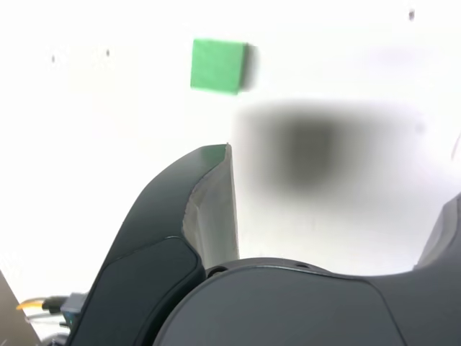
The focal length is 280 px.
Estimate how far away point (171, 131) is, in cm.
28.9
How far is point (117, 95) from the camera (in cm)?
28.0
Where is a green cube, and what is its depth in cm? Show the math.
Position in the image: (217, 59)
Edges: (192, 61), (242, 69)
Size in the image = sqrt((242 - 192)^2 + (69 - 61)^2) = 51 px
True size: about 4.0 cm
Distance from the camera = focal length * true size / size in the image = 280 * 4.0 / 51 = 22.0 cm
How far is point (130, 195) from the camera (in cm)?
33.1
